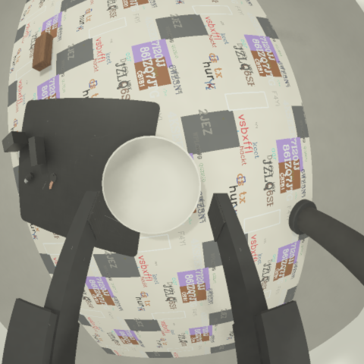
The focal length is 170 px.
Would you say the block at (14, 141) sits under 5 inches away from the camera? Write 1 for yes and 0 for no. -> 0
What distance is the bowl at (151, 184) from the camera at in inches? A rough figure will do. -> approx. 13 inches
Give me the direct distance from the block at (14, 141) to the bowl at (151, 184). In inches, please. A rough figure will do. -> approx. 14 inches
